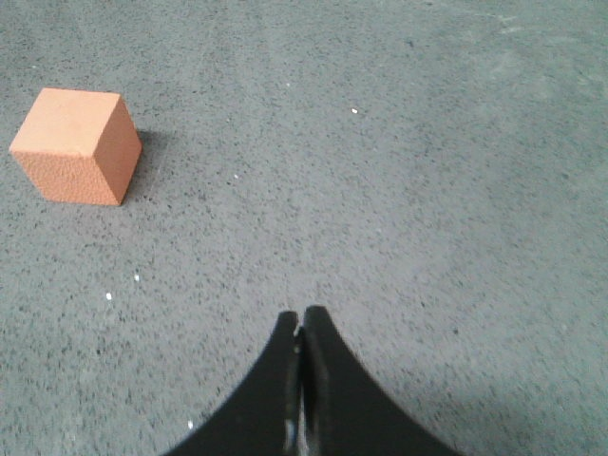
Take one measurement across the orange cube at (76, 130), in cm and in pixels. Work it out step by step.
Actual span: about 8.4 cm
Opposite edges: (71, 202), (80, 90)
Span in the image = sqrt((80 - 71)^2 + (202 - 90)^2) = 112 px
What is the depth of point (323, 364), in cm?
8.6
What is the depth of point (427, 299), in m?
0.327
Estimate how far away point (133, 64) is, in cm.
45.6
